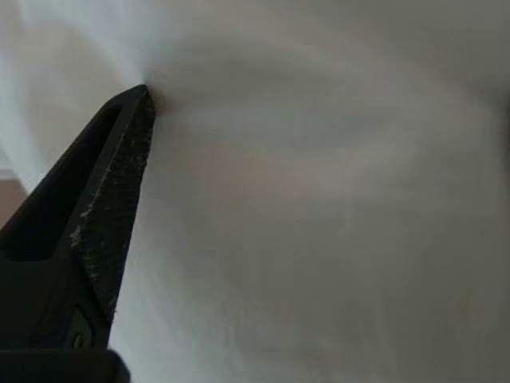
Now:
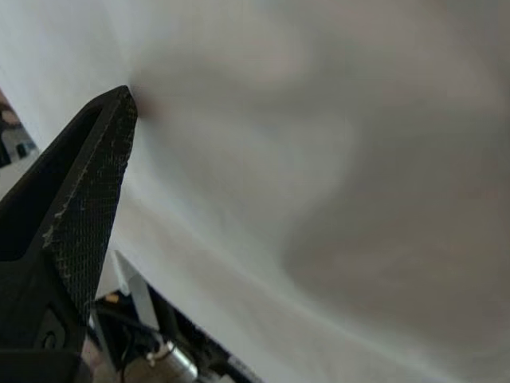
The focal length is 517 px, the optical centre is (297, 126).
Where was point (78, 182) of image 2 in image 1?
on the gripper
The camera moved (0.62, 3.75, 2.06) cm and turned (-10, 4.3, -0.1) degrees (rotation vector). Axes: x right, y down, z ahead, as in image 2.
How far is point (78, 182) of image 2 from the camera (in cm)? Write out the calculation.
Match in image 1: it moves with the camera, so can't triangulate
Estimated depth: about 9.4 cm
